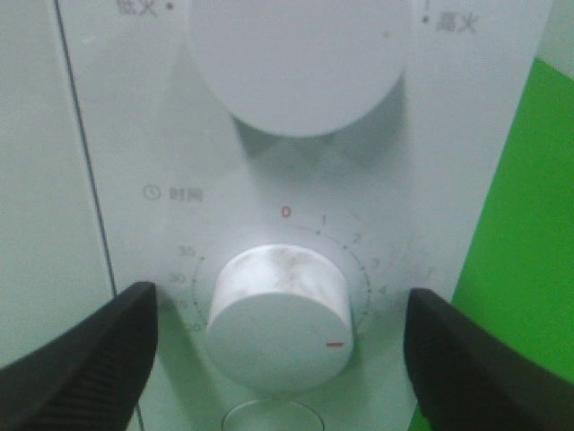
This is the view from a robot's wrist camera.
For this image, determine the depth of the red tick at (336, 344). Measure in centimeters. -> 11.2
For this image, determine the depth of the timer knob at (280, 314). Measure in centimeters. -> 10.7
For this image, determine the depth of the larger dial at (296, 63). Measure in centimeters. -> 7.7
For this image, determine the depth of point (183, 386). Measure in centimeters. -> 14.5
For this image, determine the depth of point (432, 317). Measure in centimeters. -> 10.5
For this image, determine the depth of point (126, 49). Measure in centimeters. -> 9.1
